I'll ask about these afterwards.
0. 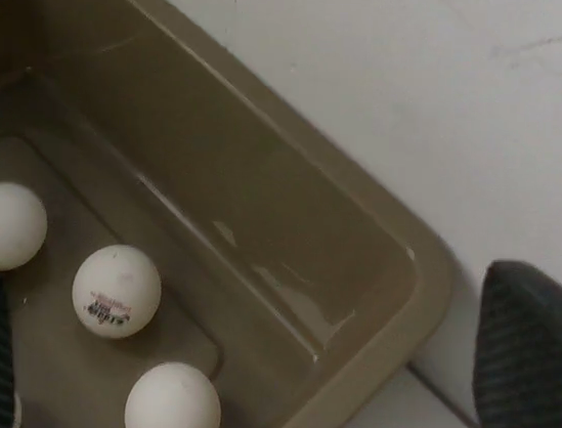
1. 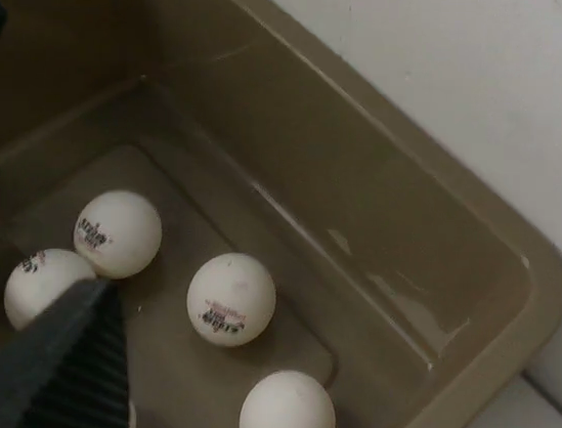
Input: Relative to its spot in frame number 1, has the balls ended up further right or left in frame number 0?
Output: left
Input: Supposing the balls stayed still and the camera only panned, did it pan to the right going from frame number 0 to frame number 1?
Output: no
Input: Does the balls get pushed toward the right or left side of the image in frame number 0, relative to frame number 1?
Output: left
